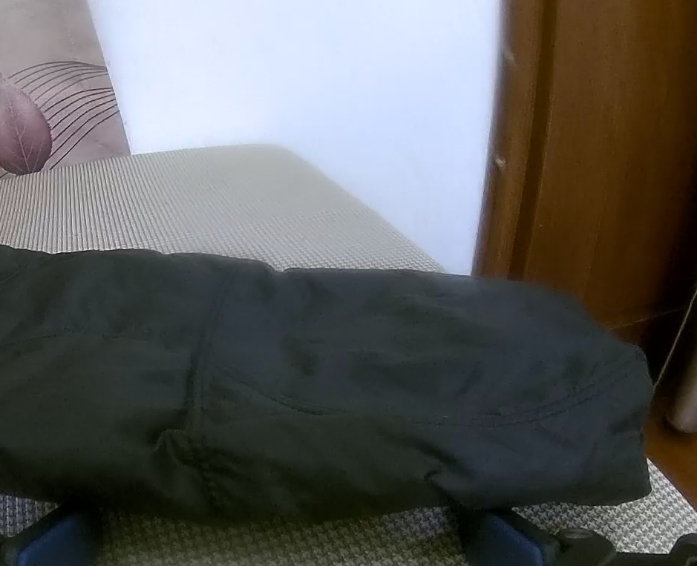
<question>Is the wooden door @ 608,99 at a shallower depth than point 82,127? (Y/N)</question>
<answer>N</answer>
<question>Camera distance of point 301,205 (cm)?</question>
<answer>Roughly 35.8 centimeters.</answer>
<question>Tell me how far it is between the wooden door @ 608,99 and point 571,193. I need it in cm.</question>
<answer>Estimated: 14.9 centimeters.</answer>
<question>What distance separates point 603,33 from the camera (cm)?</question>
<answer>Around 63.5 centimeters.</answer>
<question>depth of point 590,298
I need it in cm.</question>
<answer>It's 87.0 centimeters away.</answer>
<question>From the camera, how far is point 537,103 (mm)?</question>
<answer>I'd say 640 millimeters.</answer>
